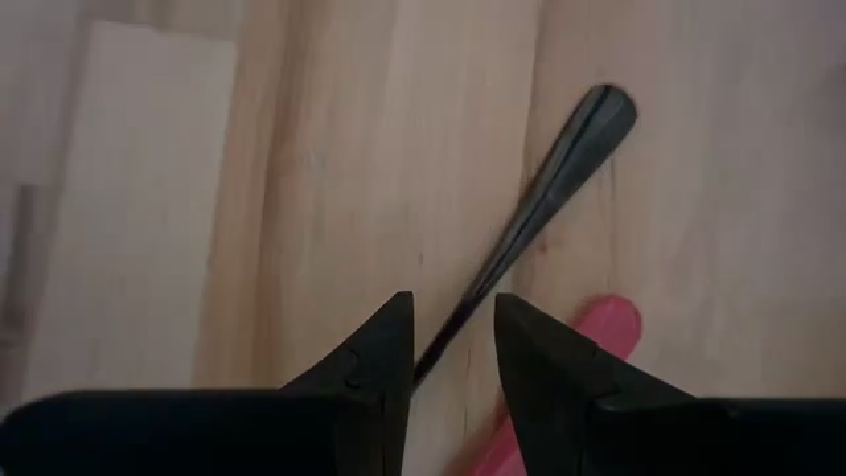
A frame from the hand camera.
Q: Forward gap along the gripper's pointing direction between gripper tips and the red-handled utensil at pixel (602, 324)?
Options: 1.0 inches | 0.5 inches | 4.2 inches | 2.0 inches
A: 1.0 inches
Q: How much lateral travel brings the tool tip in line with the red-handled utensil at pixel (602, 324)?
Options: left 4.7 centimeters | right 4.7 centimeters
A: right 4.7 centimeters
